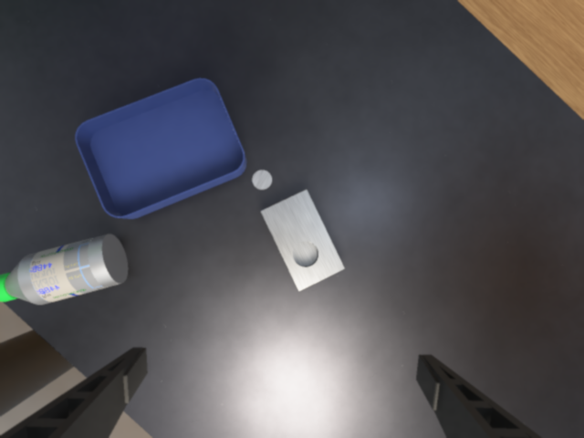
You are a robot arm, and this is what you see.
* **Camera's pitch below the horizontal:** 86°
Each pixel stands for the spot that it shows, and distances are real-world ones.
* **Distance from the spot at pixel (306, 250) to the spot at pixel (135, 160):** 9.3 inches
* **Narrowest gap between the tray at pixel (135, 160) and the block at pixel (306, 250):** 2.1 inches
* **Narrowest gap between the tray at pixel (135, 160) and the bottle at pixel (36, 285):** 0.8 inches
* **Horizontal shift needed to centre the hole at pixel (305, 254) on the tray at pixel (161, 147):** 8.2 inches
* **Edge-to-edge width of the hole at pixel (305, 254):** 1.2 inches
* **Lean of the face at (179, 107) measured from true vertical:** 90°
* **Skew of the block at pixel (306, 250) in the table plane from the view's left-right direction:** 64°
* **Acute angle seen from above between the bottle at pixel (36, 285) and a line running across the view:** 15°
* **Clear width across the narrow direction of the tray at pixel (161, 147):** 4.5 inches
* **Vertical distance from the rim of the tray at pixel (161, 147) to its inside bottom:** 1.2 inches
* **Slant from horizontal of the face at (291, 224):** 0°
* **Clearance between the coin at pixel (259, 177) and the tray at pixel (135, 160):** 0.5 inches
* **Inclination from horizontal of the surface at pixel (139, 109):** 89°
